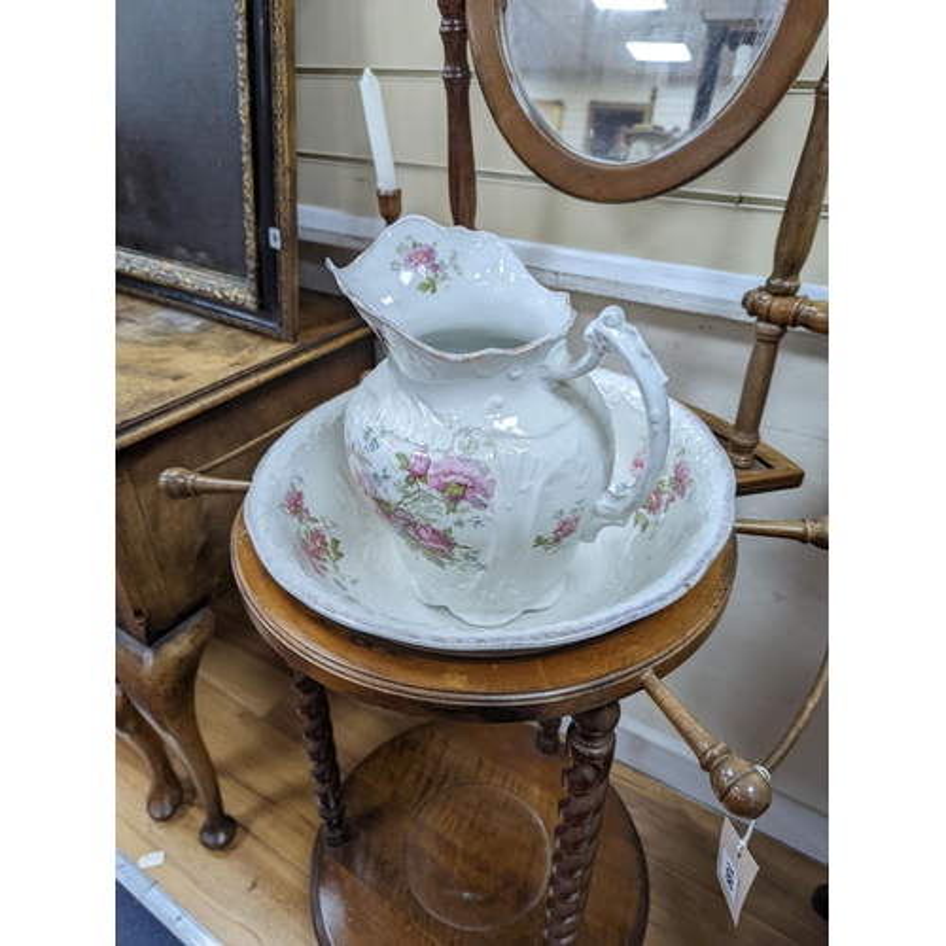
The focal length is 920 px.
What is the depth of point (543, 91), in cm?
84.4
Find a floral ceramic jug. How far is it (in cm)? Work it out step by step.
Pixel: (487, 420)
Edge pixels: (426, 220), (540, 606)
Size in pixels = √((540 − 426)² + (606 − 220)²) = 402 px
Actual size ≈ 30.0 cm
Depth = focal length × actual size ÷ size in pixels = 920 × 30.0 ÷ 402 = 68.7 cm
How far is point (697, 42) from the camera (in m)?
0.77
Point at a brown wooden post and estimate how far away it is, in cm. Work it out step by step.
Pixel: (786, 282)
Edge pixels: (740, 468), (827, 70)
Size in pixels = √((827 − 740)² + (468 − 70)²) = 407 px
Actual size ≈ 35.3 cm
Depth = focal length × actual size ÷ size in pixels = 920 × 35.3 ÷ 407 = 79.8 cm
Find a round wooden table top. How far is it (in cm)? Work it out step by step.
Pixel: (477, 672)
Edge pixels: (262, 634), (685, 657)
Size in pixels = √((685 − 262)² + (657 − 634)²) = 424 px
Actual size ≈ 29.7 cm
Depth = focal length × actual size ÷ size in pixels = 920 × 29.7 ÷ 424 = 64.4 cm
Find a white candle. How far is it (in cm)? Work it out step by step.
Pixel: (377, 131)
Edge pixels: (367, 69), (388, 190)
Size in pixels = √((388 − 367)² + (190 − 69)²) = 123 px
Actual size ≈ 12.1 cm
Depth = focal length × actual size ÷ size in pixels = 920 × 12.1 ÷ 123 = 90.5 cm
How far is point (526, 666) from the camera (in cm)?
63.8
